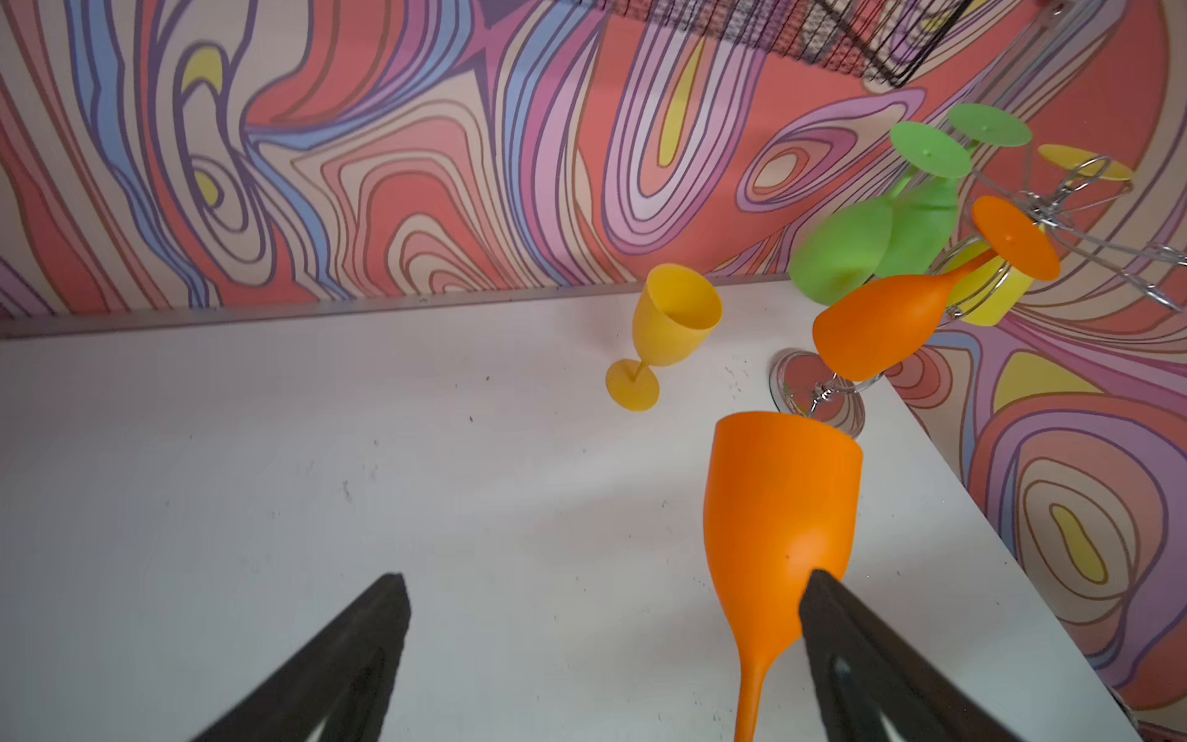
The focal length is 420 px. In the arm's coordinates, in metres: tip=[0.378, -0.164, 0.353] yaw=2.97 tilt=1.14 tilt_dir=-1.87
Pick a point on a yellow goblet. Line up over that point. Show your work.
Yellow goblet: at (677, 292)
Where the gripper would land: (487, 679)
Offset right in the picture ≈ 0.148 m
Offset up in the picture ≈ 0.321 m
Picture right, in the arm's axes = (cos(yaw), sin(yaw)) = (cos(2.97), sin(2.97)) = (-0.985, 0.171)
Picture up, in the arm's axes = (-sin(yaw), cos(yaw)) = (-0.171, -0.985)
Move = offset right × picture right + offset up × picture up = 0.148 × (-0.985, 0.171) + 0.321 × (-0.171, -0.985) = (-0.201, -0.291) m
Target = tip + move = (0.378, -0.164) + (-0.201, -0.291) = (0.177, -0.455) m
Length of the move = √((-0.201)² + (-0.291)²) = 0.354 m
Lined up before moving (within 0.02 m)? 0.354 ≥ 0.02, so no
